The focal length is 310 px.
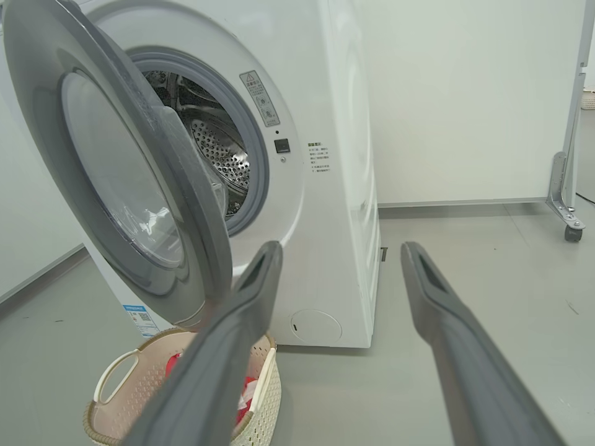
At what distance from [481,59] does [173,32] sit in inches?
32.62

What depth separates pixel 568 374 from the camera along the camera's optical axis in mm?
494

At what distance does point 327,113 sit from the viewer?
1.346 feet

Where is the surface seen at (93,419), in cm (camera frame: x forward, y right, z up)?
(48.7, -31.4, -30.4)

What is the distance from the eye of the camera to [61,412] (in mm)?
698

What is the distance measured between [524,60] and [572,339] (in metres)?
0.73

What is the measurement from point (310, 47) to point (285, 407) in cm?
60.6

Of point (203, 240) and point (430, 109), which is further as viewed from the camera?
point (430, 109)

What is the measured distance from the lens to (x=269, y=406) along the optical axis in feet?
1.61

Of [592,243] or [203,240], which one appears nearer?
[203,240]

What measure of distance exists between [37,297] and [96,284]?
23.1cm

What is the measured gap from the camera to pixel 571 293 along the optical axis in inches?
25.54

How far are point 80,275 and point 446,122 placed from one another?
1487 millimetres

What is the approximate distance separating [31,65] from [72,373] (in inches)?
29.97

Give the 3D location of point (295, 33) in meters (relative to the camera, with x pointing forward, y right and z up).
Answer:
(0.370, -0.004, 0.232)

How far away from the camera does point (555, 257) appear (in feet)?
2.53

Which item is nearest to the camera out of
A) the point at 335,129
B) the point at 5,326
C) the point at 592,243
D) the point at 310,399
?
the point at 335,129

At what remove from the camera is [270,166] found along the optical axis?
1.616ft

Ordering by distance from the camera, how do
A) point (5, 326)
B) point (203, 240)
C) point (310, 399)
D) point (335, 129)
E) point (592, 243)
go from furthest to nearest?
point (5, 326) > point (592, 243) > point (310, 399) > point (335, 129) > point (203, 240)

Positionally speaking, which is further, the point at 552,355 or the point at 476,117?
the point at 476,117

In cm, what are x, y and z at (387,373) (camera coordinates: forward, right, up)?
(59.3, 17.6, -29.9)

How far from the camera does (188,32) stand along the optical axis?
1.277 ft

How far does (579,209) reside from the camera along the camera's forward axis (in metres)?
0.95
